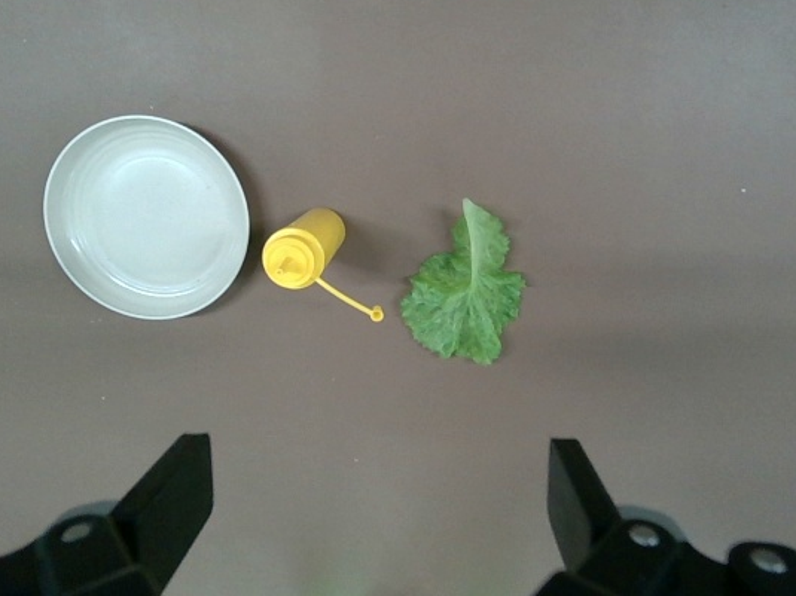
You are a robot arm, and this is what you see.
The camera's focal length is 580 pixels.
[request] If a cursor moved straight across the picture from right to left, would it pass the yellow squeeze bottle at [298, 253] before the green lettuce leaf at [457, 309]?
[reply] no
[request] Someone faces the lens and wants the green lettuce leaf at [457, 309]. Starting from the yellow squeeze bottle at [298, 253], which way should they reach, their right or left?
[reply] left
